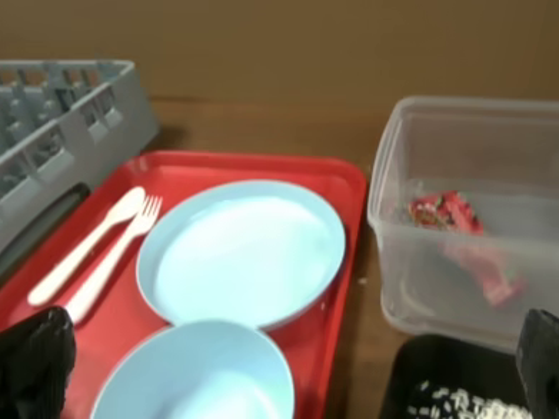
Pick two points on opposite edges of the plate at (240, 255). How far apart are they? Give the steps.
Actual span: about 18.1 cm
Edges: (142, 248), (342, 258)
Span in pixels = sqrt((342 - 142)^2 + (258 - 248)^2) = 200 px
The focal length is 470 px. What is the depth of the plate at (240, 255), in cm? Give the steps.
Depth = focal length * actual span / span in pixels = 470 * 18.1 / 200 = 42.5 cm
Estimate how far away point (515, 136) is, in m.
0.412
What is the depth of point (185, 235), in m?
0.450
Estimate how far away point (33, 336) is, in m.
0.080
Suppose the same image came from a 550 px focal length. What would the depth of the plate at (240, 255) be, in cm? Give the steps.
Depth = focal length * actual span / span in pixels = 550 * 18.1 / 200 = 49.8 cm
